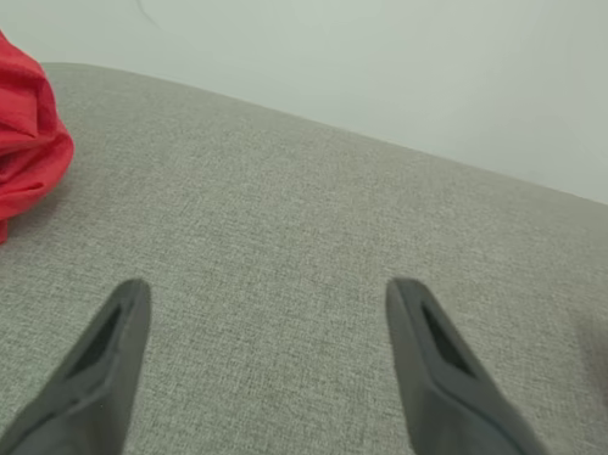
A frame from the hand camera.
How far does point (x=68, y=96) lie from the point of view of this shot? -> Roughly 0.398 metres.
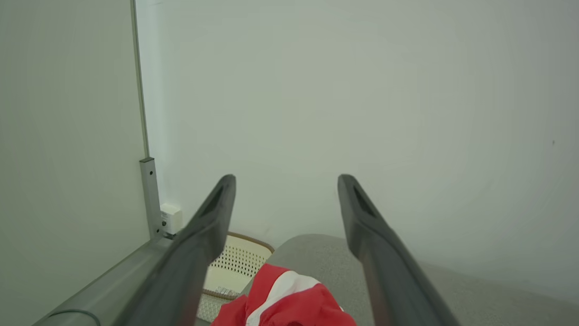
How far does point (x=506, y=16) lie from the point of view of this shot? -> Roughly 0.431 metres.
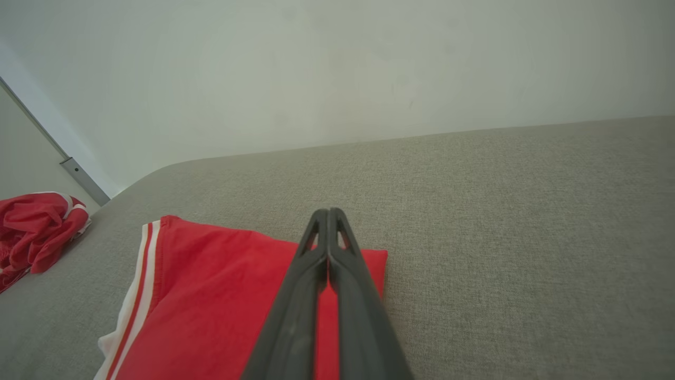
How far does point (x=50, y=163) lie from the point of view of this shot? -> Roughly 0.801 metres.
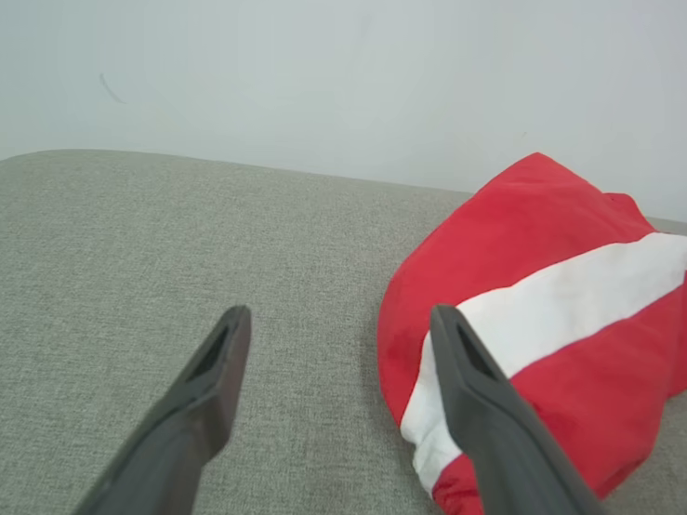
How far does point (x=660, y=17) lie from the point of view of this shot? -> Roughly 0.530 metres.
